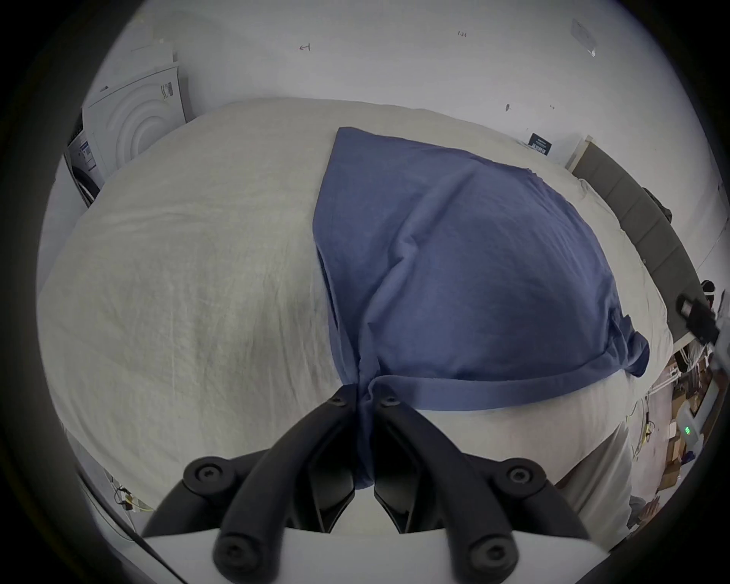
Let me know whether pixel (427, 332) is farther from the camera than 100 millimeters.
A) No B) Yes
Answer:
B)
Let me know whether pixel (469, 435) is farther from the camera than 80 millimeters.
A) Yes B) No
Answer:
A)
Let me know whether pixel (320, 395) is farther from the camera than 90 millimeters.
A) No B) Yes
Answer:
B)
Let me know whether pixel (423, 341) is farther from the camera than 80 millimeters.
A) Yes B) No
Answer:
A)
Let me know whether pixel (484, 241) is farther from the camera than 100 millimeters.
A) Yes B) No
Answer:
A)
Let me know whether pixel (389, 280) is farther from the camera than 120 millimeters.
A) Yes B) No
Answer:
A)
